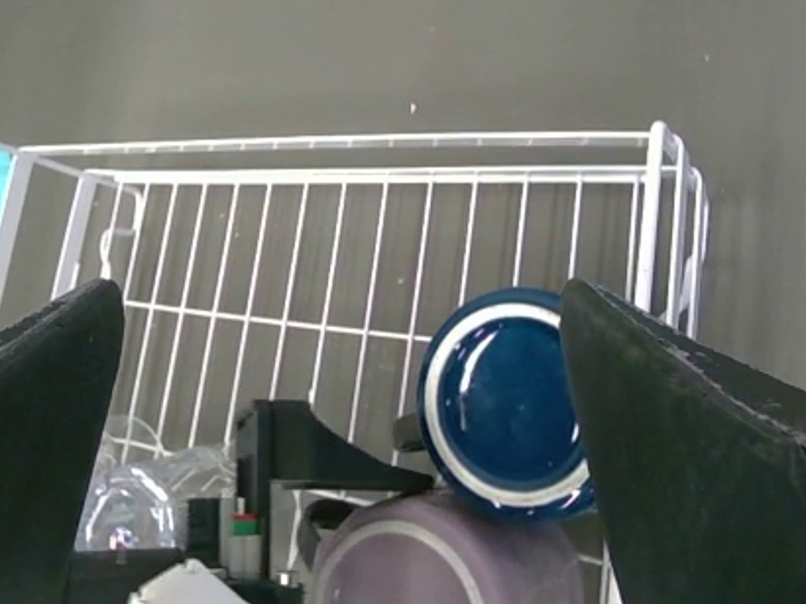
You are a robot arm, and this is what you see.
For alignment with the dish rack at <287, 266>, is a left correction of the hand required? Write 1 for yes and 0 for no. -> 1
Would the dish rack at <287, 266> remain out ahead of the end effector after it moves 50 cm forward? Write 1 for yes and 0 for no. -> 0
